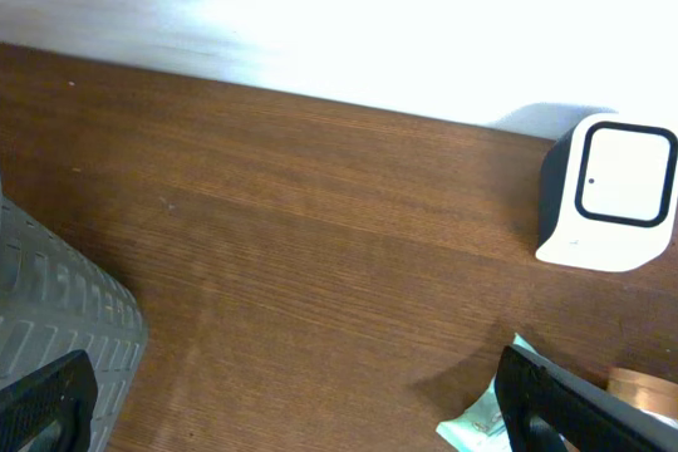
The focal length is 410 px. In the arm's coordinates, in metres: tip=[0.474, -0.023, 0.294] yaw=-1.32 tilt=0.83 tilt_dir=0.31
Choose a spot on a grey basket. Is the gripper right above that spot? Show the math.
Grey basket: pixel (11, 303)
Going straight down, the gripper lands at: (315, 382)
Gap right in the picture ≈ -0.139 m
Gap up in the picture ≈ 0.030 m
Picture right, in the arm's axes = (cos(yaw), sin(yaw)) = (cos(-1.32), sin(-1.32)) = (0.248, -0.969)
Picture up, in the arm's axes = (-sin(yaw), cos(yaw)) = (0.969, 0.248)
Move = gap right * picture right + gap up * picture up = -0.139 * (0.248, -0.969) + 0.030 * (0.969, 0.248) = (-0.005, 0.142) m
Target = tip + move = (0.474, -0.023) + (-0.005, 0.142) = (0.469, 0.119) m
Length of the move = sqrt((-0.005)^2 + 0.142^2) = 0.142 m
Lined up (within 0.02 m)? 0.142 >= 0.02, so no
